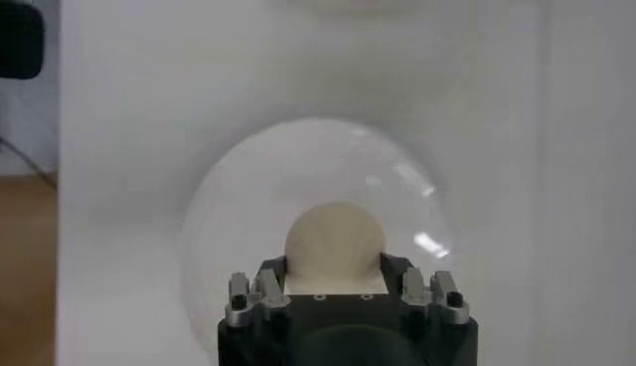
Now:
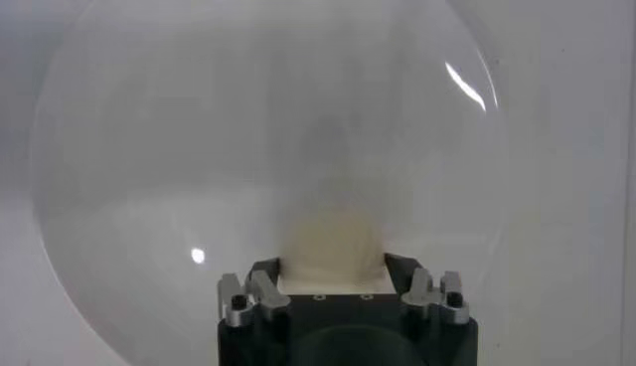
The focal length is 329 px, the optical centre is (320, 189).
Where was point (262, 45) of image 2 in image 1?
[314, 180]
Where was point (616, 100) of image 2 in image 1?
[535, 214]
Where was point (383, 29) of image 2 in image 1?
[384, 173]
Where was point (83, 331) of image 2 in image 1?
[192, 344]
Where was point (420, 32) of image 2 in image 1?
[406, 176]
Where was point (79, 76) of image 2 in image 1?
[214, 196]
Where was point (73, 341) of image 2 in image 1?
[185, 350]
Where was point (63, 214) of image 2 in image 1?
[193, 272]
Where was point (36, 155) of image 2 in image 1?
[184, 238]
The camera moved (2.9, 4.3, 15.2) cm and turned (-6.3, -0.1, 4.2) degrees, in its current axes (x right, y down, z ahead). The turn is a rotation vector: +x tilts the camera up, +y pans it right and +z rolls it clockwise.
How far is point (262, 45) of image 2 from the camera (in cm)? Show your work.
Same point in image 1: (314, 180)
Lens distortion: small
Corrected for the turn = (314, 180) rotated by (6.3, 0.1, -4.2) degrees = (313, 144)
Disparity in y = 144 - 45 = 99 px
Pixels from centre = 144 - 189 = -45 px
Depth = (focal length * move down - pixels from centre * move ahead) / disparity = (329 * 4.3 - (-45) * 15.2) / 99 = (1414.7 - (-684)) / 99 = 2098.7 / 99 = 21.2 cm
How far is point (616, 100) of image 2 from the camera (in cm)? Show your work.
Same point in image 1: (535, 214)
Lens distortion: small
Corrected for the turn = (535, 214) rotated by (6.3, 0.1, -4.2) degrees = (536, 162)
Disparity in x = 536 - 616 = -80 px
Pixels from centre = 536 - 320 = 216 px
Depth = (focal length * move right - pixels from centre * move ahead) / disparity = (329 * 2.9 - 216 * 15.2) / (-80) = (954.1 - 3283.2) / (-80) = -2329.1 / (-80) = 29.1 cm
